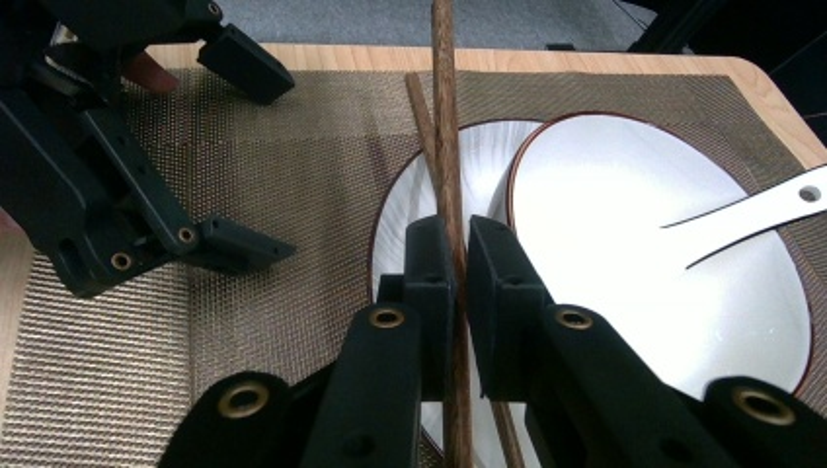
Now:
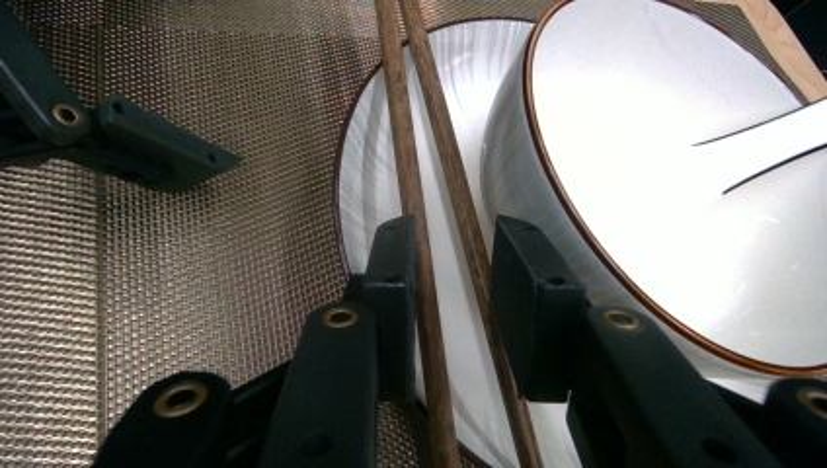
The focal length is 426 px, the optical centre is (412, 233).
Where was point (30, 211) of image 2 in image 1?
[141, 292]
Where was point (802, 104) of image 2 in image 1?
[748, 194]
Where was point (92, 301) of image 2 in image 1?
[186, 362]
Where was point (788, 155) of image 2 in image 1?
[739, 236]
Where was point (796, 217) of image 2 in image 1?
[751, 288]
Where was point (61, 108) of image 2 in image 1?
[183, 230]
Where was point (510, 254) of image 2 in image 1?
on the gripper
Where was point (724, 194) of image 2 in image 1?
[687, 268]
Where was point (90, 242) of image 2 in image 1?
[184, 315]
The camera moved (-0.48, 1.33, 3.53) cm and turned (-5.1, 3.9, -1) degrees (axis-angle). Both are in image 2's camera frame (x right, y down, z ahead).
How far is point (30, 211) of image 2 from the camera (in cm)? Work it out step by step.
Same point in image 1: (141, 292)
Lens distortion: small
Without the rotation = (141, 292) rotated by (5.1, -3.9, 1) degrees = (100, 250)
Parallax in x = 100 − 30 = 70 px
Pixels from centre = 100 − 412 = -312 px
Depth = (focal length × move right − pixels from centre × move ahead) ÷ parallax = (426 × (-0.48) − (-312) × 3.53) ÷ 70 = (-204.48 − (-1101.36)) ÷ 70 = 896.88 ÷ 70 = 12.8 cm
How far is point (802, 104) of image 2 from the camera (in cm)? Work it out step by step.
Same point in image 1: (748, 194)
Lens distortion: small
Without the rotation = (748, 194) rotated by (5.1, -3.9, 1) degrees = (708, 164)
Parallax in x = 708 − 802 = -94 px
Pixels from centre = 708 − 412 = 296 px
Depth = (focal length × move right − pixels from centre × move ahead) ÷ parallax = (426 × (-0.48) − 296 × 3.53) ÷ (-94) = (-204.48 − 1044.88) ÷ (-94) = -1249.36 ÷ (-94) = 13.3 cm
